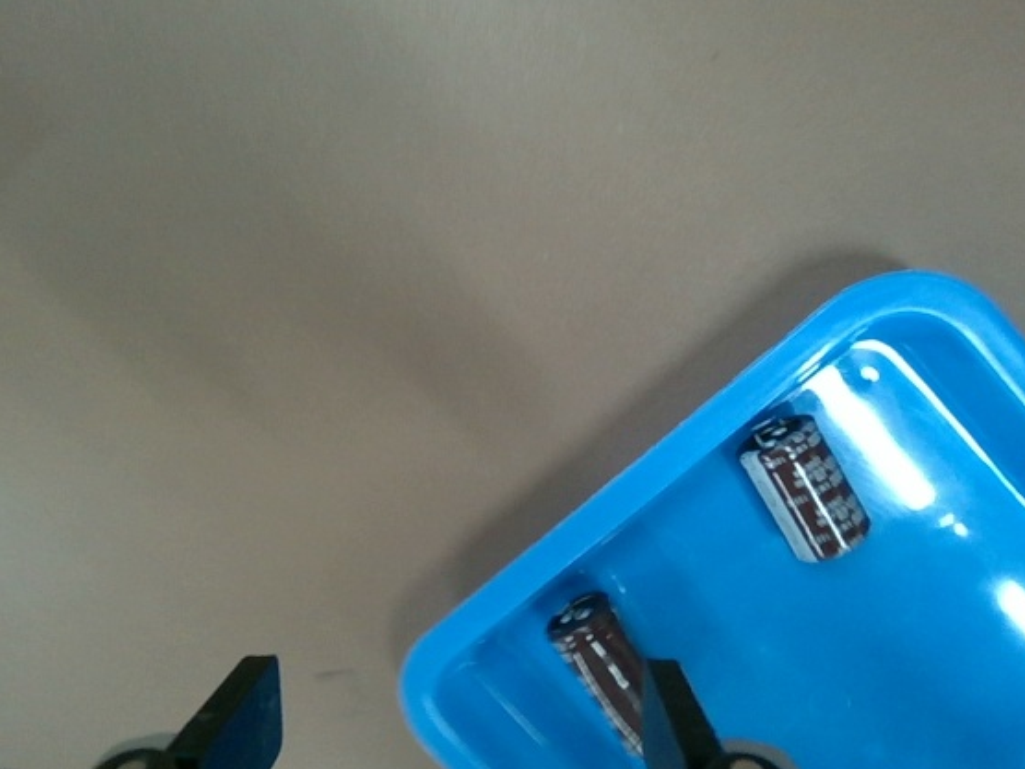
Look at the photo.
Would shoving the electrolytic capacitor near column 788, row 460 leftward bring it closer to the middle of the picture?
yes
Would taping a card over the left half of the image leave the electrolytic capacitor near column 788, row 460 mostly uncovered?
yes
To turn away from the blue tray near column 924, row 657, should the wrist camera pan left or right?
left
